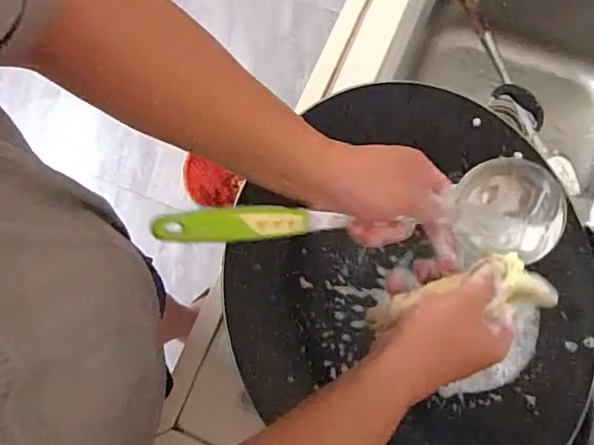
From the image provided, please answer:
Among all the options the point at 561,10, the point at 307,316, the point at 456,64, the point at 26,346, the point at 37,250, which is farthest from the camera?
the point at 456,64

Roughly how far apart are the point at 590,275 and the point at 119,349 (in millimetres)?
543

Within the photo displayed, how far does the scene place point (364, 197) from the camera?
0.394 m

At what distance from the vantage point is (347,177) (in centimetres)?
39.4

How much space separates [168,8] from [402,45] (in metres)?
0.475

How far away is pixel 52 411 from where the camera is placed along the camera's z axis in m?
0.279

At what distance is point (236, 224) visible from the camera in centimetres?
38.7

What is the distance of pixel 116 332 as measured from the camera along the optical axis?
35.4 centimetres

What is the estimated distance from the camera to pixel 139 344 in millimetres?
375

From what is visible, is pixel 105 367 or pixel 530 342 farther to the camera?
pixel 530 342

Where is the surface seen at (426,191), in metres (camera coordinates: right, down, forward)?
(0.104, -0.025, 0.414)

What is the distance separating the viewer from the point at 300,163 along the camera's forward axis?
0.387 meters

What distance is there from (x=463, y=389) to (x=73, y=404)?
0.461 m

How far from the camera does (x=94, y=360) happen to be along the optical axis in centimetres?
32.5

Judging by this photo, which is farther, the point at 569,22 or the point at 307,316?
the point at 569,22

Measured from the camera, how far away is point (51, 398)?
28.1 centimetres

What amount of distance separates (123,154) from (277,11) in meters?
0.672

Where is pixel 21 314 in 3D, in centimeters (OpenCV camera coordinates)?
(-15.0, 5.0, 28.1)

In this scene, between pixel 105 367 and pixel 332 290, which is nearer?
pixel 105 367

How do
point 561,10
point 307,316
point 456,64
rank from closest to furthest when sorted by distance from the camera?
1. point 307,316
2. point 561,10
3. point 456,64

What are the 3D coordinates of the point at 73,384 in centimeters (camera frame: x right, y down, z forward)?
(-13.2, 9.6, 30.3)

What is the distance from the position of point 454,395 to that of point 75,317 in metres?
0.454

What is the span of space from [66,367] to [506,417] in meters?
0.492
